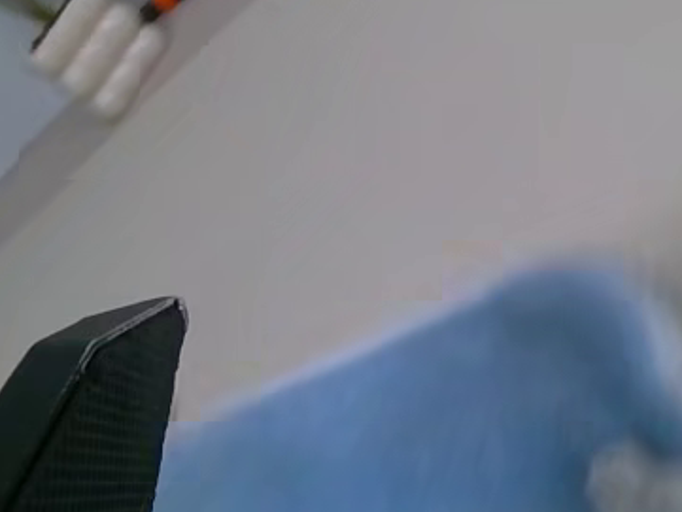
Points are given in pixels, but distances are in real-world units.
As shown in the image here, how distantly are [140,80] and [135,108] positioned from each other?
3.8 centimetres

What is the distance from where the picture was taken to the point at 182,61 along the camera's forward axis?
0.58 metres

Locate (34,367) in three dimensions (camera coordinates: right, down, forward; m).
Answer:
(-0.029, 0.011, 0.073)

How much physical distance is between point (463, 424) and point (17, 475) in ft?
0.43

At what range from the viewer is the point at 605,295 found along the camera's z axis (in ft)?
0.55

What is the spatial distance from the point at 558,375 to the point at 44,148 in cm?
73.6

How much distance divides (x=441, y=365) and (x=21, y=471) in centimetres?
14.2

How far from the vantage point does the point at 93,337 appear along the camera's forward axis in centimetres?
7.7

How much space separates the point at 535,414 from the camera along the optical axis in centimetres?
16.5

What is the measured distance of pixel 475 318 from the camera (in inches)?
7.62

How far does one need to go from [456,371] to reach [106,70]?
516 mm

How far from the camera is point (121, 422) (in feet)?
0.26

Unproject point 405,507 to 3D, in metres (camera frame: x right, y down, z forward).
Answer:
(0.016, 0.060, 0.179)

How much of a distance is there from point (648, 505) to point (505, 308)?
0.203 ft

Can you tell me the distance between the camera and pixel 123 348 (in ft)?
0.27

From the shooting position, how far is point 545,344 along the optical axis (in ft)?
0.56

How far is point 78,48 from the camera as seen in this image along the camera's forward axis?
0.61 meters

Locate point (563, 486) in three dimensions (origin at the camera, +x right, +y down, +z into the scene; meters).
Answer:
(0.046, 0.048, 0.152)
